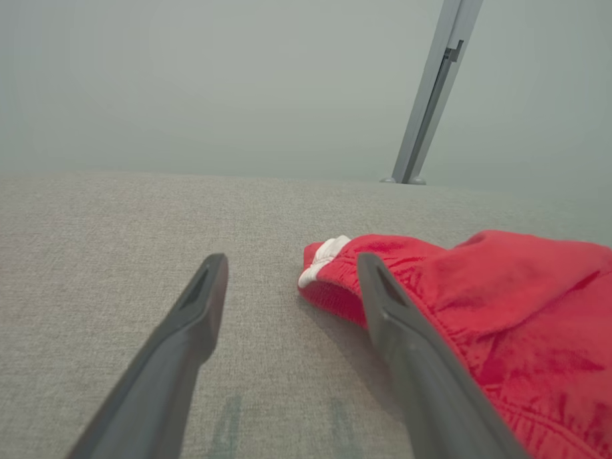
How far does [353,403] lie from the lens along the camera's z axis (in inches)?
6.08

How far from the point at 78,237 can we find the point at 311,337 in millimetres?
188

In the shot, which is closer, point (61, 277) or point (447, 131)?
point (61, 277)

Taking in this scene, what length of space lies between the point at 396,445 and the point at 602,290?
13.8cm

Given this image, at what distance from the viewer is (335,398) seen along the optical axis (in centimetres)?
15.6

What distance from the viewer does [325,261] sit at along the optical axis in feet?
0.601

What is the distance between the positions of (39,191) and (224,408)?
0.287m

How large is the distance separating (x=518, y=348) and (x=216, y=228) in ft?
0.698

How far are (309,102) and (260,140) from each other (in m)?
0.114

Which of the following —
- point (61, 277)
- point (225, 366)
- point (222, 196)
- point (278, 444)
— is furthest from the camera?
point (222, 196)

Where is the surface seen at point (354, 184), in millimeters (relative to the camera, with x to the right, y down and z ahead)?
(56, -52, 376)

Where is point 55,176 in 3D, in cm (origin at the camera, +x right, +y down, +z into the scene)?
(-26.0, -5.5, 33.2)

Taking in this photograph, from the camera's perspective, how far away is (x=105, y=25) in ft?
1.610

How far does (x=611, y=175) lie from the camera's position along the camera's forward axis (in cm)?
77.2

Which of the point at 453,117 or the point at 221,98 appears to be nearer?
the point at 221,98

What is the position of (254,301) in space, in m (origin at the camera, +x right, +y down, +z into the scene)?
(-0.031, 0.044, 0.200)

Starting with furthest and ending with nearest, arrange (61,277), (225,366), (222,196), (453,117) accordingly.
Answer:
(453,117), (222,196), (61,277), (225,366)

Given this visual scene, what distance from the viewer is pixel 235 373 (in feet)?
0.526

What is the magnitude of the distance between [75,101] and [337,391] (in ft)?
2.082

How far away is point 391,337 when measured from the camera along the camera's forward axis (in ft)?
0.257

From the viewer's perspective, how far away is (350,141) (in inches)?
25.67

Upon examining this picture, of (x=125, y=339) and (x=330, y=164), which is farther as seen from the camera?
(x=330, y=164)

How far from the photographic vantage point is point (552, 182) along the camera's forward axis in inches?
30.36
